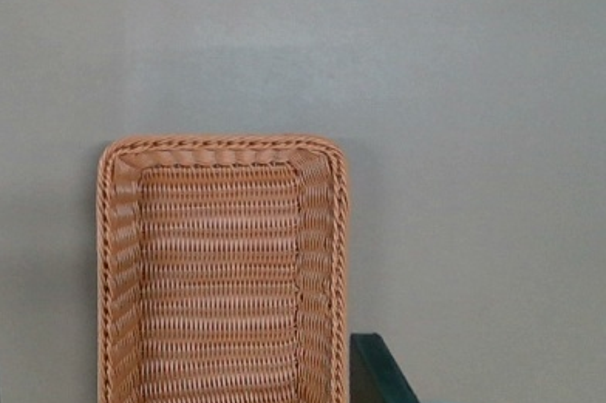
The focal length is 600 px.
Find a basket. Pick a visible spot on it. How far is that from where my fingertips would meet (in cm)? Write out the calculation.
Where the fingertips would meet: pixel (174, 346), depth ≈ 16.4 cm
Basket: pixel (221, 230), depth ≈ 63.9 cm
Forward = object depth - fingertip depth = 63.9 - 16.4 = 47.5 cm
Right of the fingertips ≈ 1.9 cm
Down from the fingertips ≈ 4.9 cm
Distance = √(forward² + right² + down²) = √(47.5² + 1.9² + 4.9²) = 47.8 cm
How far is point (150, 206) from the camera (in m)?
0.635
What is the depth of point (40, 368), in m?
0.638
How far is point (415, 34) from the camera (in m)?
0.646
